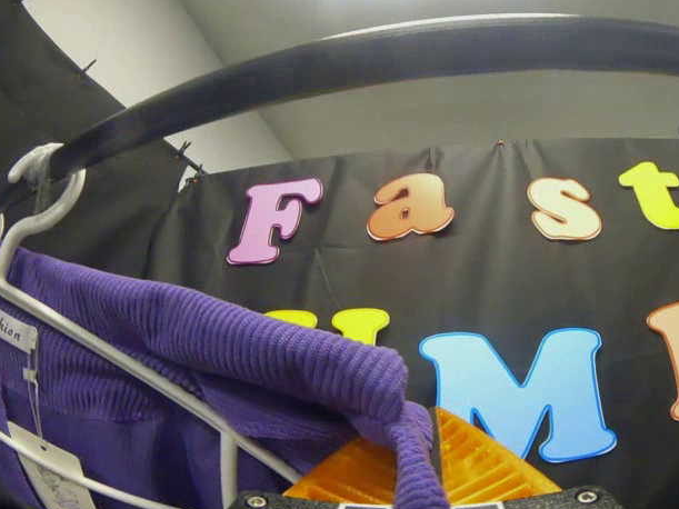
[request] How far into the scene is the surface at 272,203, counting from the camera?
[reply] 111.4 cm.
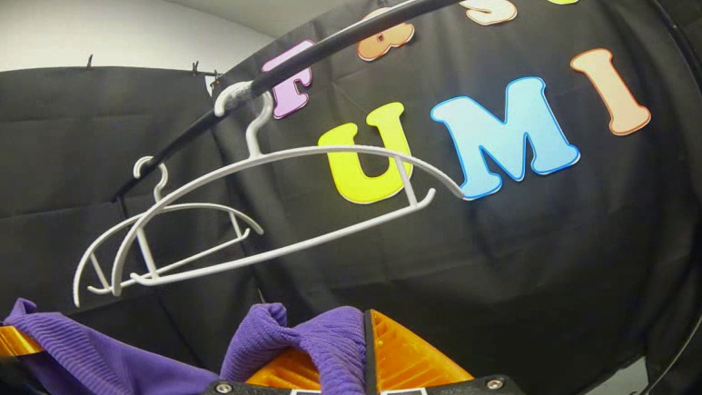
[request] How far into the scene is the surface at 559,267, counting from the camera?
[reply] 56.9 cm.
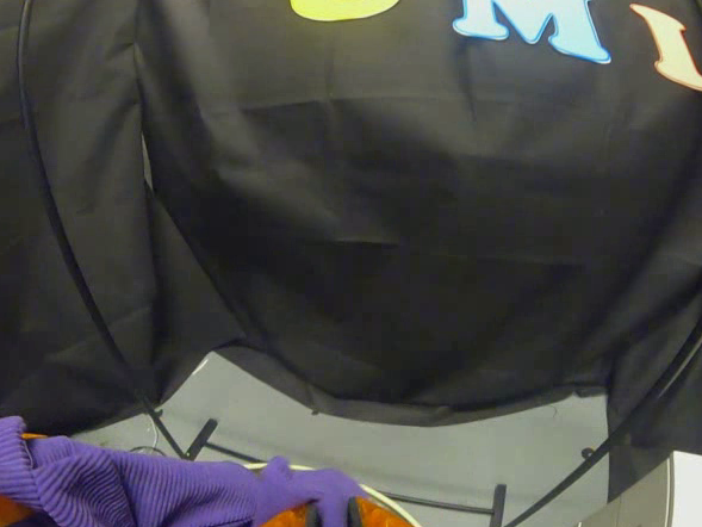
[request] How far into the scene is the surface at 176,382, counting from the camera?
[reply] 129.9 cm.
